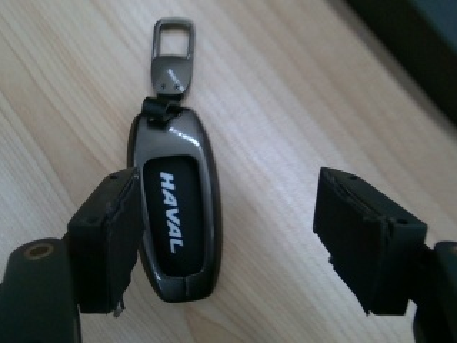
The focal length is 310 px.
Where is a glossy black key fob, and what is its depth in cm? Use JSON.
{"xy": [170, 147], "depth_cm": 14.2}
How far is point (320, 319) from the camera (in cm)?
15.3
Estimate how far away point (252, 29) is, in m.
0.17
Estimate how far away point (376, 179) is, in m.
0.16
